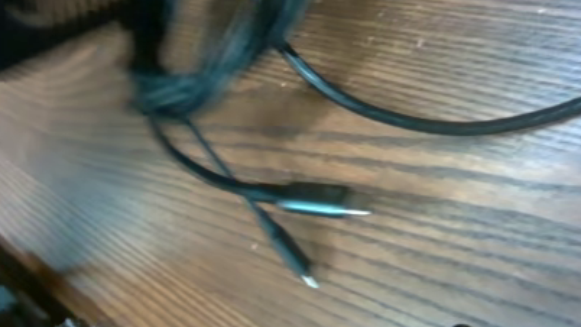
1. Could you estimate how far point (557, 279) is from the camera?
approximately 16.1 cm
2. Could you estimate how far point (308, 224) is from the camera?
approximately 22.1 cm
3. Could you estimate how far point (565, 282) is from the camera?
approximately 15.9 cm
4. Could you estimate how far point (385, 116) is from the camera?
approximately 19.7 cm
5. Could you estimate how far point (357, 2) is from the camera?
approximately 20.4 cm
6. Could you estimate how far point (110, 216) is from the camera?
approximately 31.9 cm
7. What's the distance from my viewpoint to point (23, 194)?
approximately 40.1 cm
